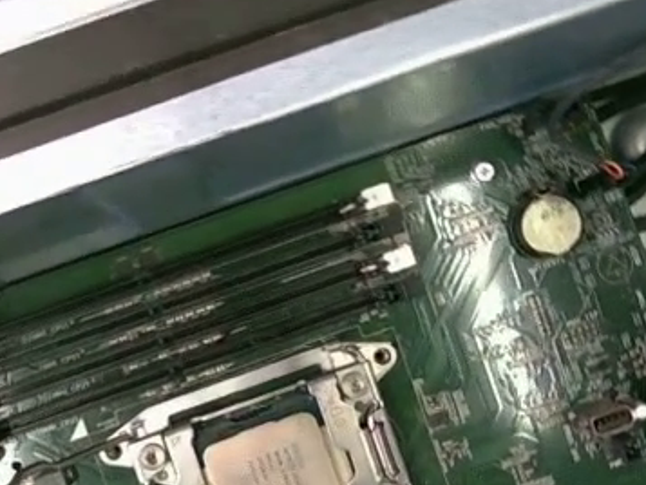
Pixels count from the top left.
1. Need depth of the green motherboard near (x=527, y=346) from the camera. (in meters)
0.250
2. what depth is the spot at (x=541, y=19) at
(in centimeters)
9.5
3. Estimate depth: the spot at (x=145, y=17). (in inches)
3.4
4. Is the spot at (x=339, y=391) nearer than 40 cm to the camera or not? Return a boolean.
True
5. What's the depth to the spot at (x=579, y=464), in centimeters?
24.9
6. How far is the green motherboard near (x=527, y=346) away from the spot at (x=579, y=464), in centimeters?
4.4
